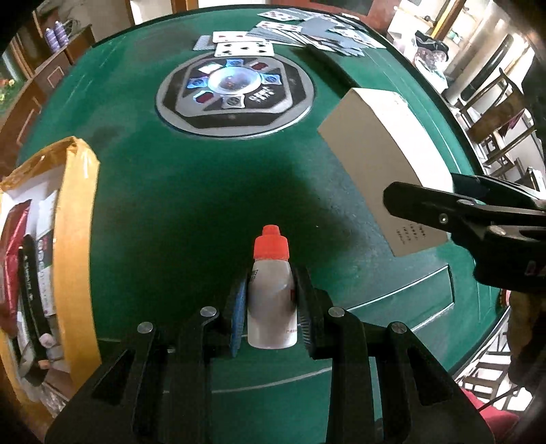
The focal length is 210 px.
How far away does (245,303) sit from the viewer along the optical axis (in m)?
0.108

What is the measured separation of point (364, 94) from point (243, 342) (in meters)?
0.179

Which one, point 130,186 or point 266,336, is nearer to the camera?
point 266,336

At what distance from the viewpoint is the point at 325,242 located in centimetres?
16.3

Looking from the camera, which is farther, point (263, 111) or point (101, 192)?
point (263, 111)

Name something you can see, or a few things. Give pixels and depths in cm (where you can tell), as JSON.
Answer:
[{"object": "round grey control panel", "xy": [235, 99], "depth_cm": 19.8}, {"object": "green felt table", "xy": [191, 204], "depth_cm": 16.0}, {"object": "open cardboard box", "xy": [77, 239]}, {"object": "small bottle", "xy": [271, 301], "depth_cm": 10.2}, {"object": "white carton", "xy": [382, 160], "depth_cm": 10.2}, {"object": "ribbed orange cap", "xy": [272, 243], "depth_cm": 11.9}]

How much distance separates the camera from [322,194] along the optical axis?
0.573ft

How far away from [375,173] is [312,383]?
15.8 cm

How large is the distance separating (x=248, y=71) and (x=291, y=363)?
12.33 inches

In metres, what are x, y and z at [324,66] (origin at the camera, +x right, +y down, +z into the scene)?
(0.079, -0.233, 0.240)

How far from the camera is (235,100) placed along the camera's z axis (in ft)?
0.649

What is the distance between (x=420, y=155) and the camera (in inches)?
3.70

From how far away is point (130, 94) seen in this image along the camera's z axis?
0.637ft

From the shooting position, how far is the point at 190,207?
0.523 ft

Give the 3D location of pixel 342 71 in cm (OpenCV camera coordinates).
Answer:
(10.0, -21.2, 22.5)

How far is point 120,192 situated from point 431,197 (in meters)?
0.229

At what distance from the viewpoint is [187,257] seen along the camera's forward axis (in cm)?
14.8

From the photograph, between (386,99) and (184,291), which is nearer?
(386,99)
